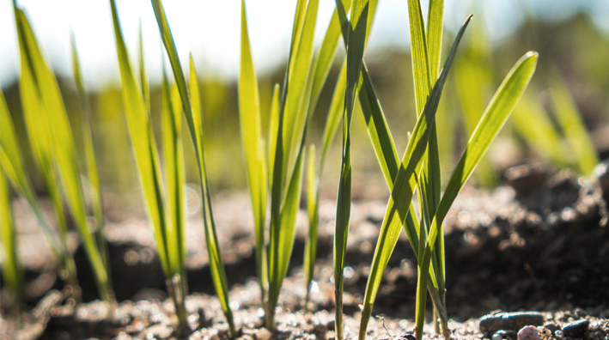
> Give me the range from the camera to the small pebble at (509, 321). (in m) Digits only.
0.118
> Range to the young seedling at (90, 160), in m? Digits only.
0.159
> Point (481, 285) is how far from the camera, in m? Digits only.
0.160
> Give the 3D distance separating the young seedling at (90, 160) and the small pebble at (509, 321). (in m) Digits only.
0.143
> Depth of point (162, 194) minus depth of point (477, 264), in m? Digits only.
-0.025
